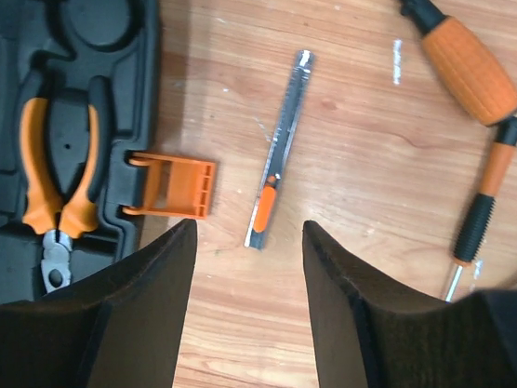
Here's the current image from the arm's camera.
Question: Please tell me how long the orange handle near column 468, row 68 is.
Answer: 62 mm

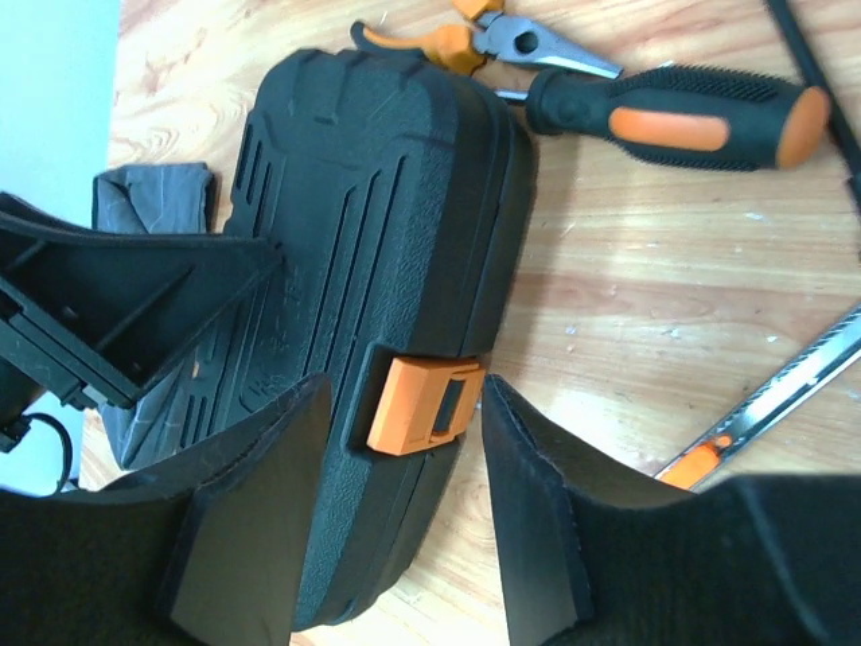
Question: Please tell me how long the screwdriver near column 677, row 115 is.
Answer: 95 mm

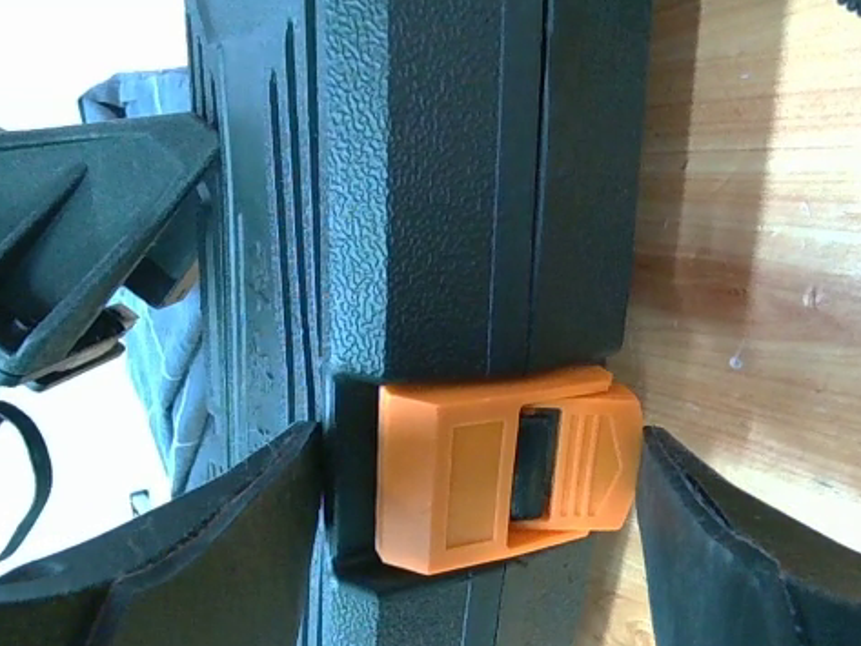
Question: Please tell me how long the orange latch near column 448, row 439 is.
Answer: 49 mm

